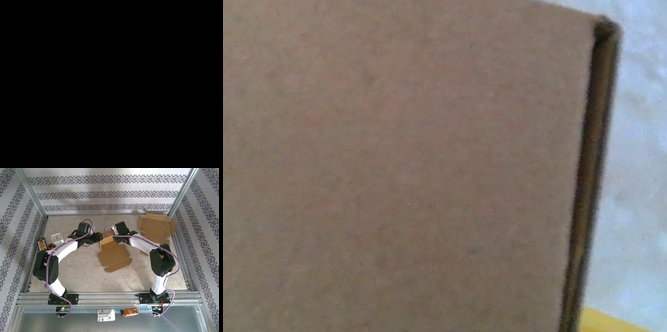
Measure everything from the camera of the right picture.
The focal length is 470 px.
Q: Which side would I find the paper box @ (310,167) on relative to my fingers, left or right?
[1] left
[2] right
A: [1] left
